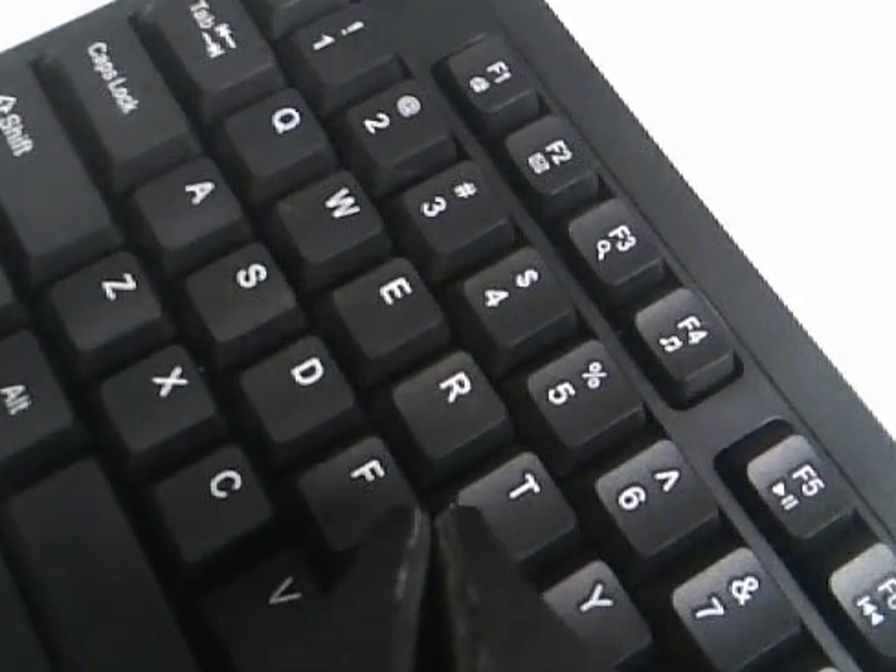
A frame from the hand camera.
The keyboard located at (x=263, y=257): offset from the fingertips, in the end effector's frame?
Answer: Left by 2.6 cm, up by 3.9 cm and forward by 4.3 cm
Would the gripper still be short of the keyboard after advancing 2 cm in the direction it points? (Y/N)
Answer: Y
